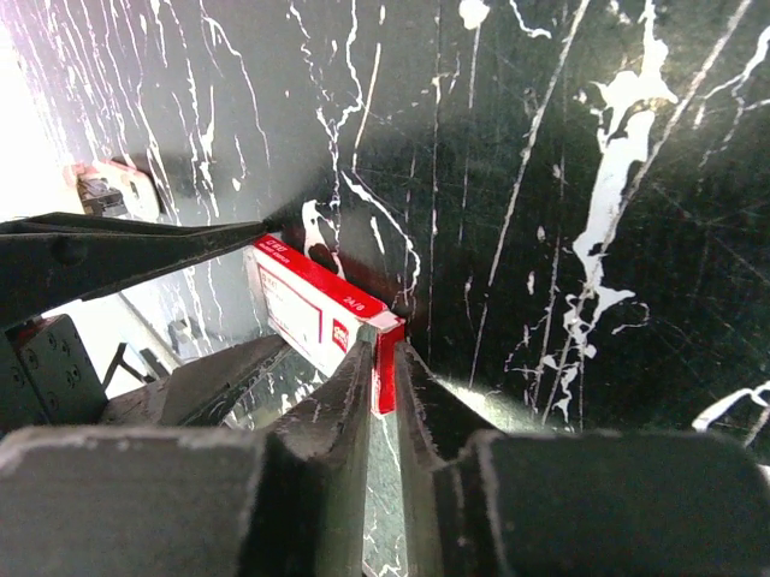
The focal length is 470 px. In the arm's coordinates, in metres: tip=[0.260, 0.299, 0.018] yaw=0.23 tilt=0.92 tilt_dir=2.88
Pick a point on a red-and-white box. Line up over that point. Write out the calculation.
Red-and-white box: pixel (321, 313)
Where the gripper would land: (384, 354)
Offset right in the picture ≈ -0.025 m
Offset up in the picture ≈ 0.007 m
Picture right, in the arm's axes = (cos(yaw), sin(yaw)) = (cos(0.23), sin(0.23)) = (0.974, 0.228)
Picture up, in the arm's axes = (-sin(yaw), cos(yaw)) = (-0.228, 0.974)
Move = offset right × picture right + offset up × picture up = -0.025 × (0.974, 0.228) + 0.007 × (-0.228, 0.974) = (-0.026, 0.001) m
Goal = tip + move = (0.260, 0.299) + (-0.026, 0.001) = (0.234, 0.300) m
Length of the move = √((-0.026)² + 0.001²) = 0.026 m
Lined up before the move (within 0.02 m)? 0.026 ≥ 0.02, so no
